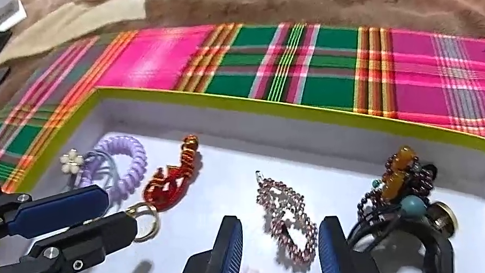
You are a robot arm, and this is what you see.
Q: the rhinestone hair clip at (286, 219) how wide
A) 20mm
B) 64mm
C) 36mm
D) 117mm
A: A
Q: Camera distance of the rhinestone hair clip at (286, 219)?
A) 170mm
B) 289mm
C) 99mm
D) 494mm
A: A
